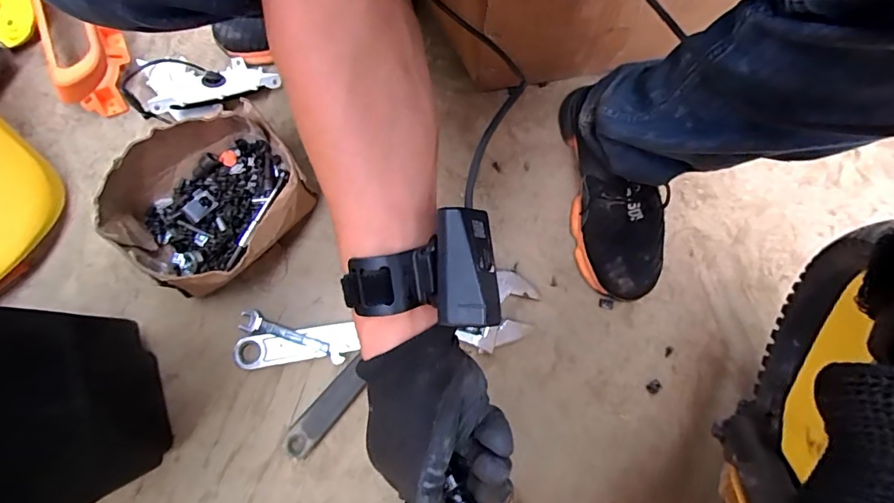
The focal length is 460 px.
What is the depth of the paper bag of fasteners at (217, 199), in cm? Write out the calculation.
Opposite edges: (128, 258), (276, 134)
Actual size: about 22.5 cm
Size in pixels = sqrt((276 - 128)^2 + (258 - 134)^2) = 193 px
Distance = focal length * actual size / size in pixels = 460 * 22.5 / 193 = 53.6 cm
